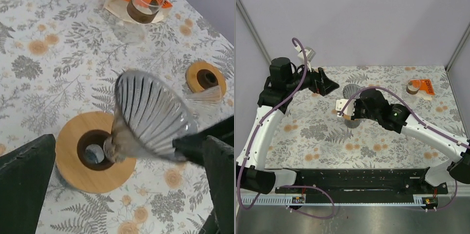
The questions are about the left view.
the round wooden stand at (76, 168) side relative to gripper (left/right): left
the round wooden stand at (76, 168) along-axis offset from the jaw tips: 8.2 cm
